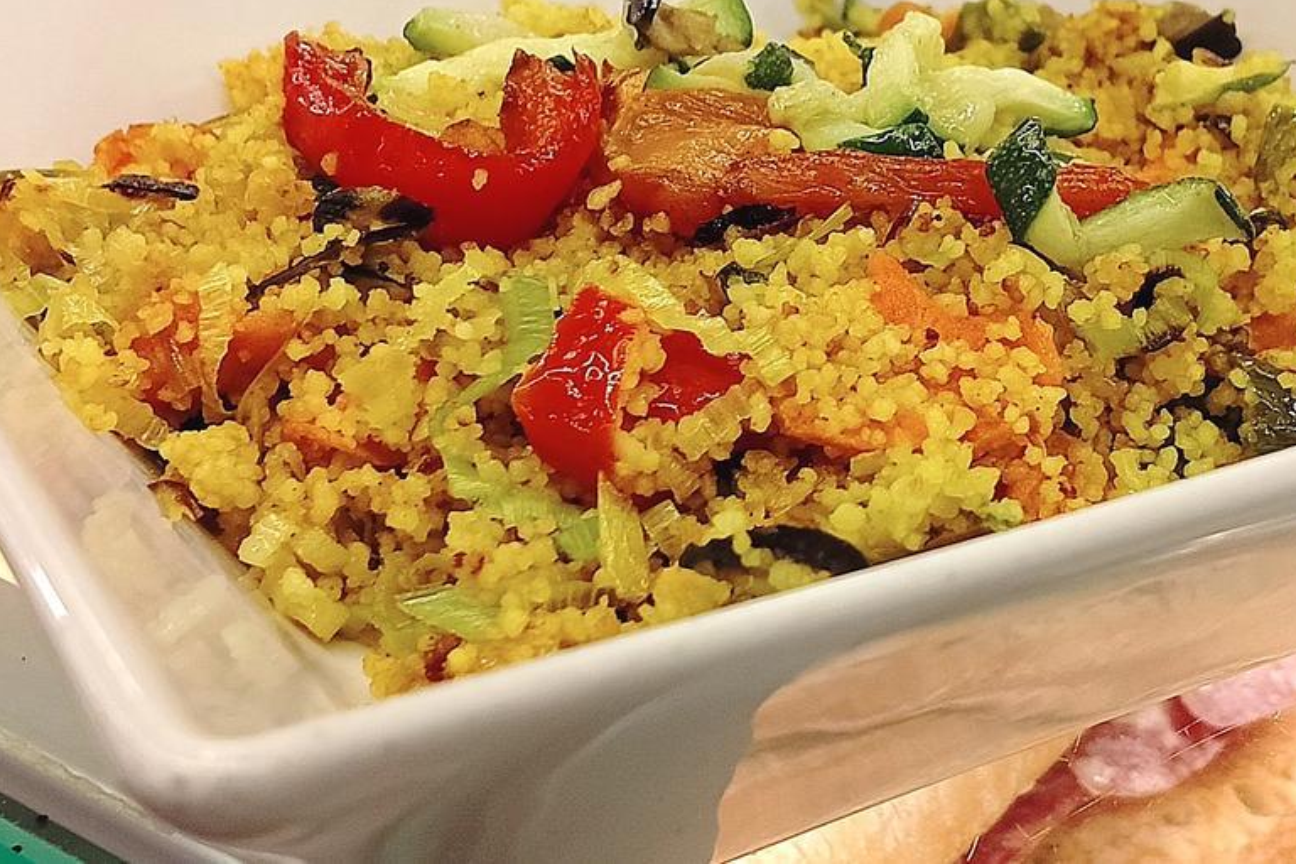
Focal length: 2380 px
**Which object has the greater depth, the green leek strip located at (493, 481) or the chopped green vegetable located at (928, 95)?**
The chopped green vegetable.

**Checking: how far is the dark eggplant piece located at (782, 547) from my camera right now? Roughly is fine.**
Around 27 centimeters.

**The couscous located at (714, 297) and the chopped green vegetable located at (928, 95): distance? Roughly is fine.**
Around 6 centimeters.

**Does the chopped green vegetable located at (928, 95) surpass 3.3 centimeters in width?**
Nope.

